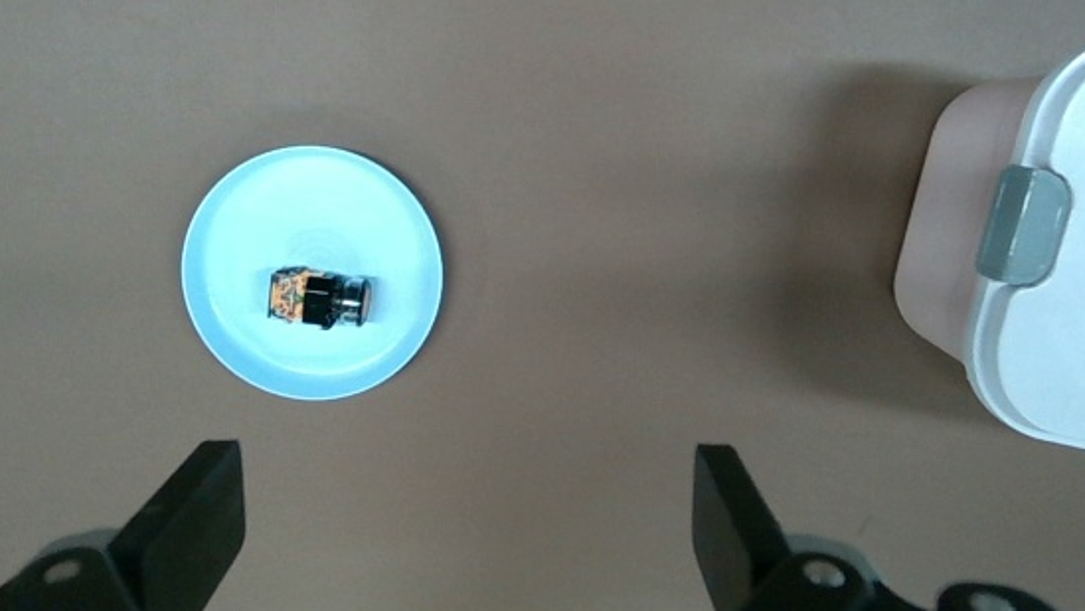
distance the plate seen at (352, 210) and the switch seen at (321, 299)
The direct distance between the plate seen at (352, 210) and the switch seen at (321, 299) works out to 68 mm.
